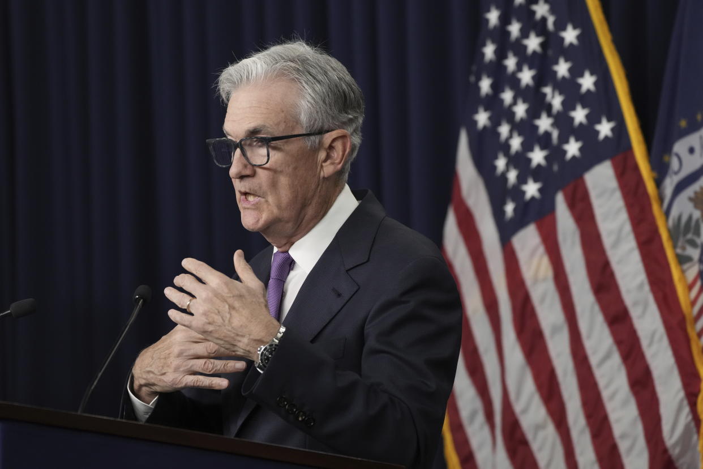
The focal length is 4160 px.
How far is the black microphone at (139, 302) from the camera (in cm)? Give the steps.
Edge pixels: (146, 285), (82, 413)
True span across the view ≈ 19.4 cm
Span in the image = √((146 - 82)² + (413 - 285)²) = 143 px
Depth = focal length · true span / span in the image = 4160 · 19.4 / 143 = 564.4 cm
